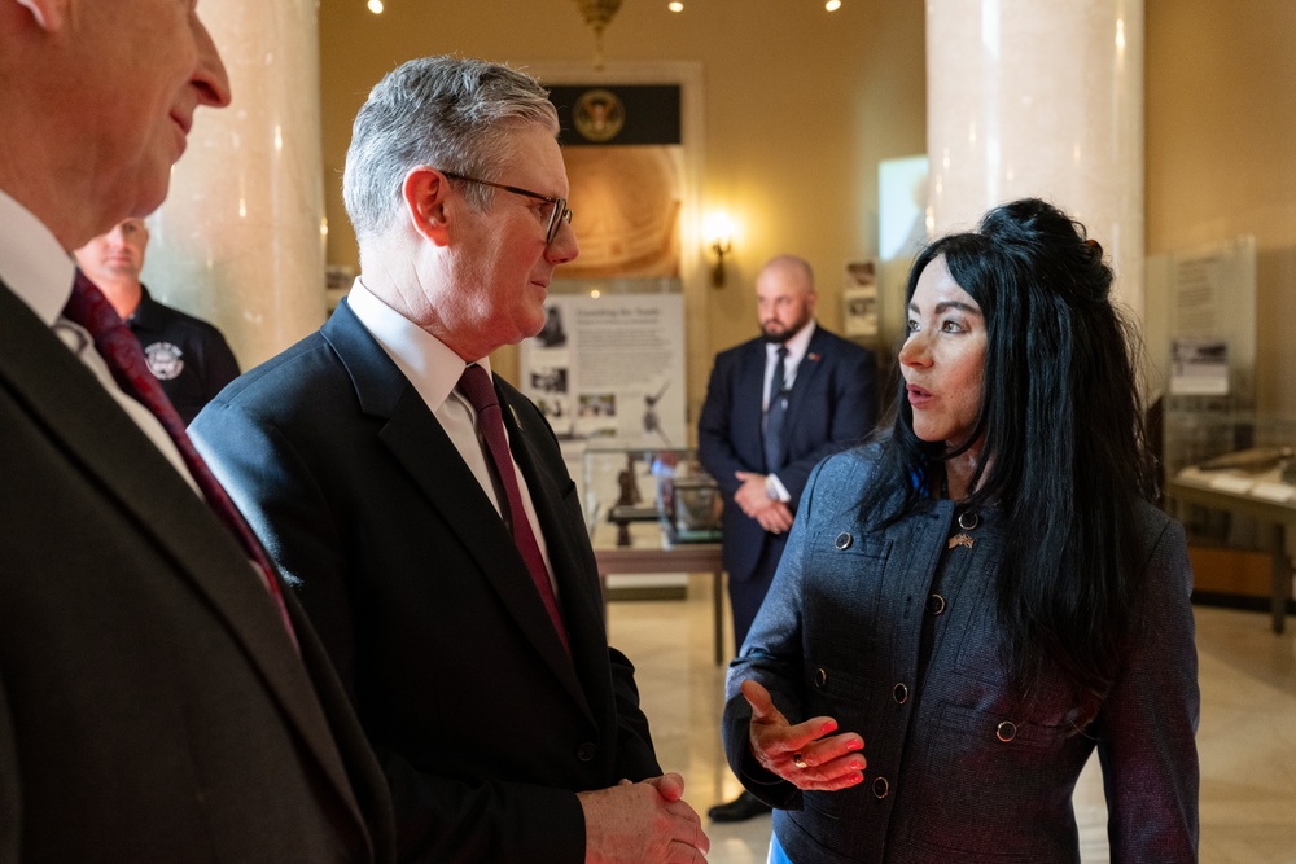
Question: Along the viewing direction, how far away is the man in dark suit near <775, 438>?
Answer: Approximately 187.4 in.

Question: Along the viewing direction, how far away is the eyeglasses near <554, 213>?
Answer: Approximately 79.0 in.

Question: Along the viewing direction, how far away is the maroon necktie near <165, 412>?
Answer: Approximately 53.4 in.

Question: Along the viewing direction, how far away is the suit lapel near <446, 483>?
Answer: Approximately 71.8 in.

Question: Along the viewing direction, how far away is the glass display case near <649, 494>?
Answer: Approximately 185.9 in.

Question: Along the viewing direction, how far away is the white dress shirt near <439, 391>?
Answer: Approximately 76.0 in.

